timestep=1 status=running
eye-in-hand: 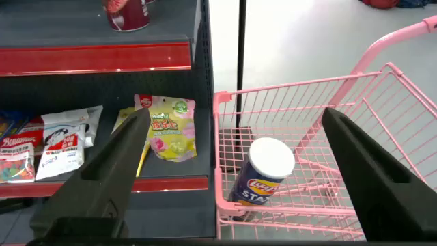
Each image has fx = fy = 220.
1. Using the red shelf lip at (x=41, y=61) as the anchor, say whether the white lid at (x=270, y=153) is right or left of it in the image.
Right
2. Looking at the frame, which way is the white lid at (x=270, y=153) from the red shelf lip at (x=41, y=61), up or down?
Down
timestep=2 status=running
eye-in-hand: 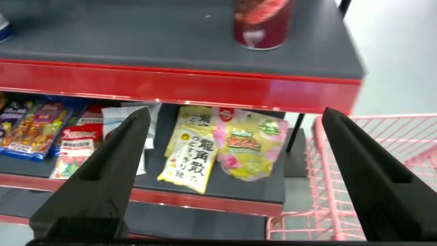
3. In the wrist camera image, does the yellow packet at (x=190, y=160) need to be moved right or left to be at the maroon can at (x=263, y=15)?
Right
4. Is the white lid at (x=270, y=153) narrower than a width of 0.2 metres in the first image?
Yes
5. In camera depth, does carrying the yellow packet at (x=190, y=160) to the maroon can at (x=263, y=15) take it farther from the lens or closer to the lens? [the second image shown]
Closer
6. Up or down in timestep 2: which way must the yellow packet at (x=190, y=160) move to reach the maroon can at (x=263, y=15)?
Up
